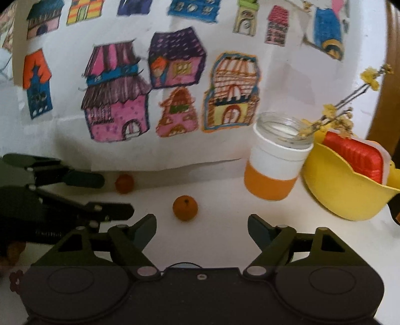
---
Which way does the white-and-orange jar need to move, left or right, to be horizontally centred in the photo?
left
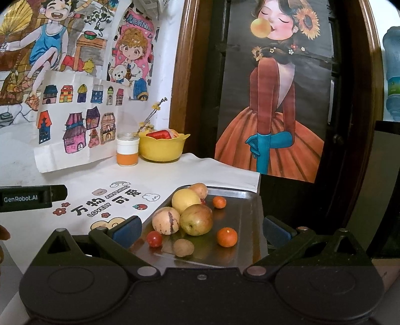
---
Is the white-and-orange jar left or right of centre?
left
